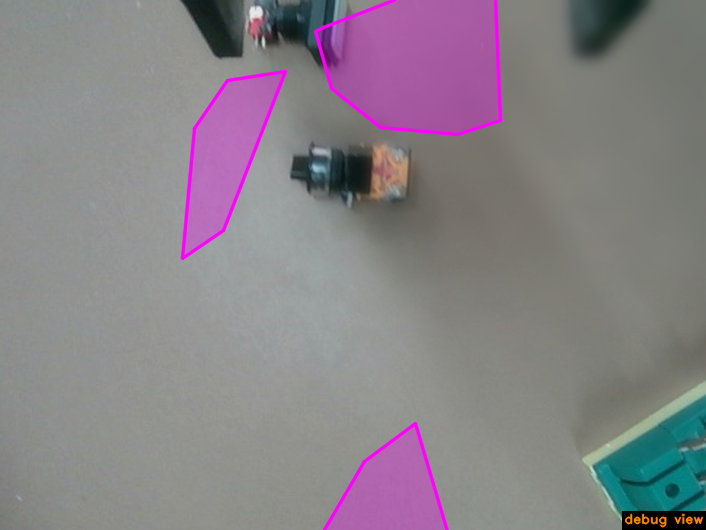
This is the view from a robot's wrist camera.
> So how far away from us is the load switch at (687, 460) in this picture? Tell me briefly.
The depth is 35.1 cm.
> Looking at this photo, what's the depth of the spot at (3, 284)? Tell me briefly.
Close to 39.4 cm.
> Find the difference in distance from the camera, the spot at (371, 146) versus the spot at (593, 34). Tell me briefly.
My estimate is 23.0 cm.
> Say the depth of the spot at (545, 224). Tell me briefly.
Around 38.6 cm.
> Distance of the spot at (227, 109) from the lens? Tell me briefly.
The camera is 39.2 cm from the spot at (227, 109).
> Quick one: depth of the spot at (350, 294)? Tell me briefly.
Its depth is about 38.8 cm.
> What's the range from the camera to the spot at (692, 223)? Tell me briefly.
Estimated at 38.4 cm.
